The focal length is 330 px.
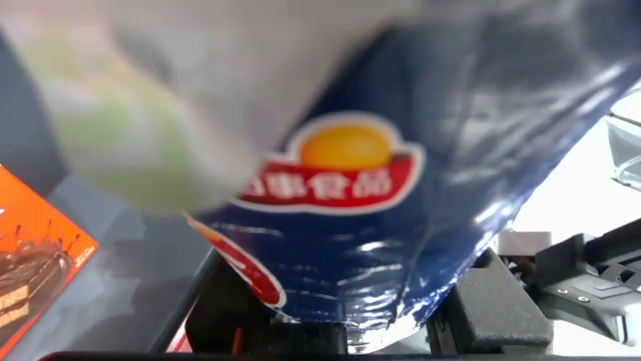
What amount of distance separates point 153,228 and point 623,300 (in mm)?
364

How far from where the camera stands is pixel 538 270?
0.291m

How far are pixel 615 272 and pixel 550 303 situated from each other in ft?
0.205

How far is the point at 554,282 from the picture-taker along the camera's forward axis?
0.272 m

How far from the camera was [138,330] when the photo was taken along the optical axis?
19.2cm

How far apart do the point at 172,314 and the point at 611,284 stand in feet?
1.045

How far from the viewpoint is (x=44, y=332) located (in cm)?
18.2

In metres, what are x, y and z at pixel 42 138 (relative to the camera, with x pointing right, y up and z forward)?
(-0.205, 0.034, 0.238)

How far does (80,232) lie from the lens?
0.189 meters

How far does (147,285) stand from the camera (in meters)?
0.205

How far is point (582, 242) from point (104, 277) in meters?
0.351

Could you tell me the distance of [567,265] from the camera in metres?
0.262

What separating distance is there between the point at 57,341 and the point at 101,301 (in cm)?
2.7

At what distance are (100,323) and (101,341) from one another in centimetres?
1.0

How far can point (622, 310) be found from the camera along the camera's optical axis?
274 millimetres

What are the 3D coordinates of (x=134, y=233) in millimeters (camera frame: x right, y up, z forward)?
(-125, -32, 219)

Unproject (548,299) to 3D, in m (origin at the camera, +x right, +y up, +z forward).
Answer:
(0.201, -0.101, 0.286)

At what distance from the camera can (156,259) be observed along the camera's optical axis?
0.702 ft
